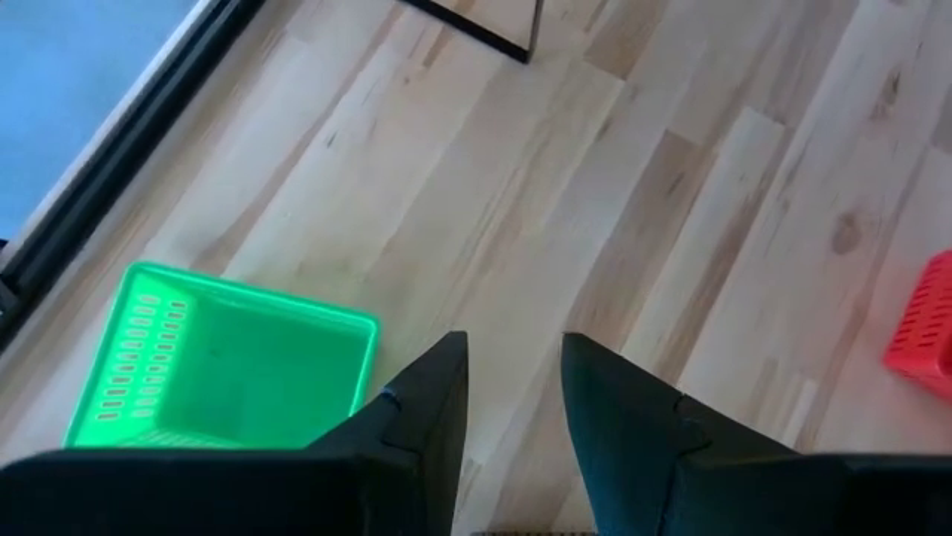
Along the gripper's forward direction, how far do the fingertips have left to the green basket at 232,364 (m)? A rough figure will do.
0.19m.
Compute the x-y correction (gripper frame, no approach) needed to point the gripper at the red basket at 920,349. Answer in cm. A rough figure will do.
Right by 27cm, down by 9cm.
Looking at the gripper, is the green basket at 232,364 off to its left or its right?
Left.
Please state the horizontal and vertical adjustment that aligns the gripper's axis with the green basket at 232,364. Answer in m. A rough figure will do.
Left by 0.18m, down by 0.11m.
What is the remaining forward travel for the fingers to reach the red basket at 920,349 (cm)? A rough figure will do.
17cm.
